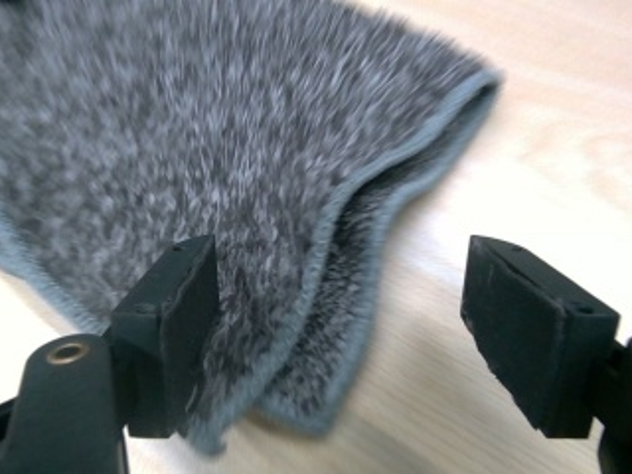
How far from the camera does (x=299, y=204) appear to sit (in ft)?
0.358

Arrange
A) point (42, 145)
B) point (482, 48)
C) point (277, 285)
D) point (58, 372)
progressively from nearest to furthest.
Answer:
point (58, 372) < point (277, 285) < point (42, 145) < point (482, 48)

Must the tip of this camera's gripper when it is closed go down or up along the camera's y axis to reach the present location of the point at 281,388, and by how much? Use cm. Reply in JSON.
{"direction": "down", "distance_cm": 2.7}

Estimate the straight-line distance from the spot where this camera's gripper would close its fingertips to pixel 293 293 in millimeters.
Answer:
20

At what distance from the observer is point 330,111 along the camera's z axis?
0.131 m

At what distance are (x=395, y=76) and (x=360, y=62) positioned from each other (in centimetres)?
1.3

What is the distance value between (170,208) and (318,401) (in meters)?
0.062

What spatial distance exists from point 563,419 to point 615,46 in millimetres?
155

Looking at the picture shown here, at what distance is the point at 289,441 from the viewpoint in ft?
0.356

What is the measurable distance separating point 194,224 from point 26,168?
0.055 m

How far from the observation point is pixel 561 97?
0.153 metres

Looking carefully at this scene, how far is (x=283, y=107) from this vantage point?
139 millimetres

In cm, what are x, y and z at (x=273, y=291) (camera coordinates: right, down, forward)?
(-1.0, 1.2, 9.8)

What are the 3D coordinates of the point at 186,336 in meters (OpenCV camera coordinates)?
(-0.023, 0.018, 0.075)

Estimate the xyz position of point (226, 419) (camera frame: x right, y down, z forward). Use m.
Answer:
(-0.018, 0.037, 0.086)

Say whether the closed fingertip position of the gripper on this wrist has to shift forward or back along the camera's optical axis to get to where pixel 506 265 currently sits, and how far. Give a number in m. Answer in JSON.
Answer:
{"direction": "back", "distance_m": 0.031}

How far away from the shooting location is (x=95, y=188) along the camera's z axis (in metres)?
0.117

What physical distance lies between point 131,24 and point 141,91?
0.114 feet

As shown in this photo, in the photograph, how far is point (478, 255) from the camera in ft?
0.298

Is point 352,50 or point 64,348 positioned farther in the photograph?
point 352,50

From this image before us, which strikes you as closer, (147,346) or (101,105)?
(147,346)

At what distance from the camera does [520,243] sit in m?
0.130

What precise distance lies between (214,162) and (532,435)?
11.5cm

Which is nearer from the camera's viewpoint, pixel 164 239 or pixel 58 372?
pixel 58 372

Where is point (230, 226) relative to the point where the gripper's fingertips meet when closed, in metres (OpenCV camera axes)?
(-0.028, -0.009, -0.003)

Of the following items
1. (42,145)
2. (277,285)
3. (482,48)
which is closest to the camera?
(277,285)

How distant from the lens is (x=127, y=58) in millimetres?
153
